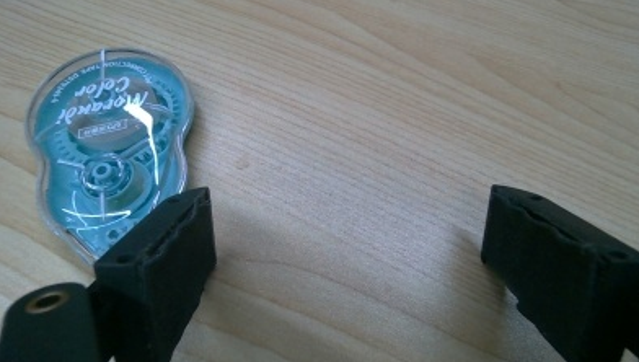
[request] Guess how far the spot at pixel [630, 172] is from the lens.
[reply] About 0.118 m.
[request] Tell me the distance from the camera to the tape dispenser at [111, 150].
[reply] About 0.105 m.
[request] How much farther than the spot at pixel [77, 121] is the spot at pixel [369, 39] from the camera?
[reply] About 0.040 m.
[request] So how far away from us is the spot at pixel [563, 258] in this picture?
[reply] About 0.066 m.
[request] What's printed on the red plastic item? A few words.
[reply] It's blue, and says "Morandi Color".
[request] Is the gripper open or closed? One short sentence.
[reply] The gripper is open.
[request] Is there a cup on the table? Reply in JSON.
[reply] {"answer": "no"}
